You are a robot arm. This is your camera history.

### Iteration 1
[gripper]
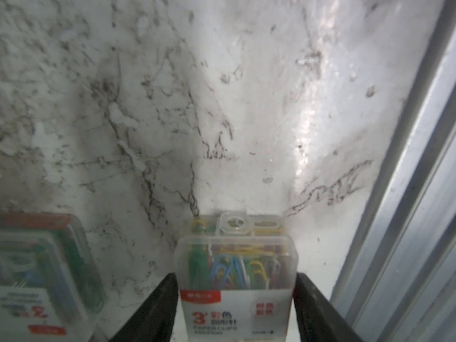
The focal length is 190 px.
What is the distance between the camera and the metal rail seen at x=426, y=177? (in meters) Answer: Roughly 0.084 m from the viewpoint.

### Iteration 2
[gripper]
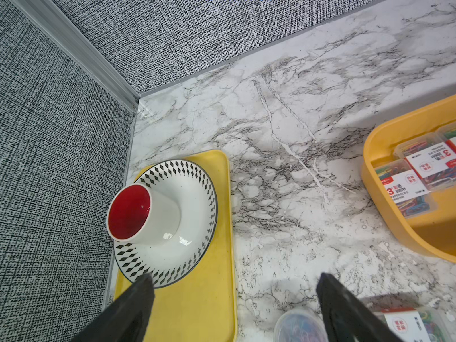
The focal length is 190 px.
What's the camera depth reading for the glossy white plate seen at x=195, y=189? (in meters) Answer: Approximately 0.347 m.

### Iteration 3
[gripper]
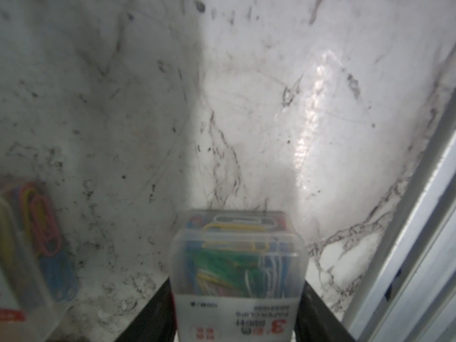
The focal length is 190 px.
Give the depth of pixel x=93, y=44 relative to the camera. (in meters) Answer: 0.064 m from the camera.
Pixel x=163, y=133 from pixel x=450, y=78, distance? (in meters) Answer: Around 0.105 m, point to point.
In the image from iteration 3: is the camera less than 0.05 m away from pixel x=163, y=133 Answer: No.
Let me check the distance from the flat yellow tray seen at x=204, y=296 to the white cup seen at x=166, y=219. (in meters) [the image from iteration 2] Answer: They're about 0.123 m apart.
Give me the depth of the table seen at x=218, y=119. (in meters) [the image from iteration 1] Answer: That's 0.076 m.
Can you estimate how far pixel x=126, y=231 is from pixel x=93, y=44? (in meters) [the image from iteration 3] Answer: The distance is about 0.070 m.
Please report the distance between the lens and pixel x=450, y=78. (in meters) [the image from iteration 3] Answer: About 0.066 m.
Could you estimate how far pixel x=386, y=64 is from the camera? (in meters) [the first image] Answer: It's 0.068 m away.
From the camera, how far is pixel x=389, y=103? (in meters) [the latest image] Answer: It's 0.069 m away.
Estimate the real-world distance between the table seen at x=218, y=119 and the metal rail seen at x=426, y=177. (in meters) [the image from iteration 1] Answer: approx 0.095 m
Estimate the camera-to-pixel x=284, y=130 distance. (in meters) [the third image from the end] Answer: It's 0.077 m away.
